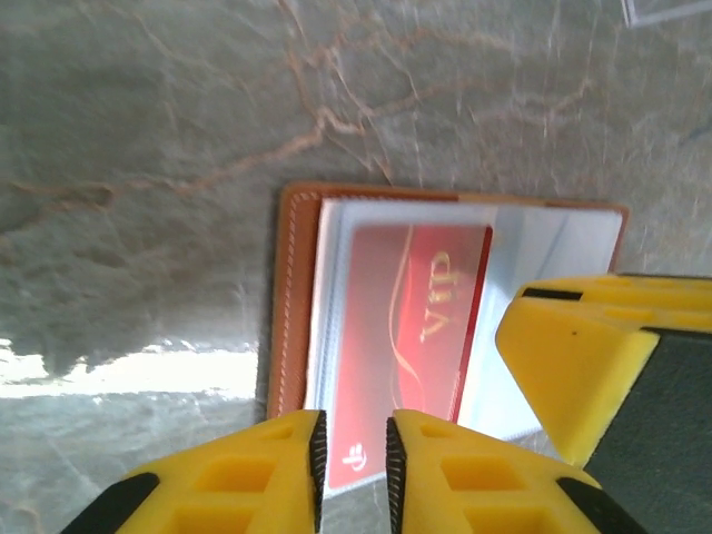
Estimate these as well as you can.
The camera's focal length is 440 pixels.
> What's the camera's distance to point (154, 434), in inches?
Around 4.6 inches
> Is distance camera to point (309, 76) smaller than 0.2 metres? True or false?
True
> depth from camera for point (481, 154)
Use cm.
Around 14.4 centimetres
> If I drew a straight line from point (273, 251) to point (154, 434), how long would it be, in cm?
Around 5.9 centimetres
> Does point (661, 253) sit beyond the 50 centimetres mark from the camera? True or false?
False
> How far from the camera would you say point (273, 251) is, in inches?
Around 4.7 inches
